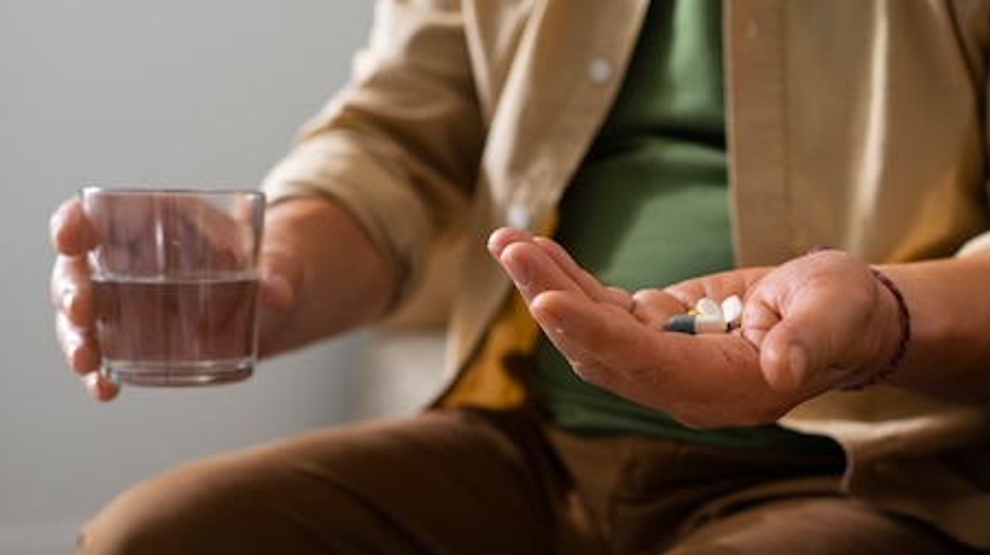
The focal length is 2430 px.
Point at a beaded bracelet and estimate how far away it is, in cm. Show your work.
Pixel: (905, 331)
Edges: (873, 267), (890, 374)
Size in the image = sqrt((890 - 873)**2 + (374 - 267)**2) = 108 px
Physical size ~ 4.7 cm
Depth = focal length * physical size / size in the image = 2430 * 4.7 / 108 = 105.8 cm
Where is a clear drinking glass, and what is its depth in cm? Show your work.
Pixel: (175, 282)
Edges: (169, 191), (182, 385)
Size in the image = sqrt((182 - 169)**2 + (385 - 191)**2) = 194 px
Physical size ~ 8.6 cm
Depth = focal length * physical size / size in the image = 2430 * 8.6 / 194 = 107.7 cm
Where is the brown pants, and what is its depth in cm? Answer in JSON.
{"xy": [525, 542], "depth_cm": 125.8}
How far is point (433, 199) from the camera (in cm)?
140.3
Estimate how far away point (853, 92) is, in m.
1.224
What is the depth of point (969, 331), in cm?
106.9
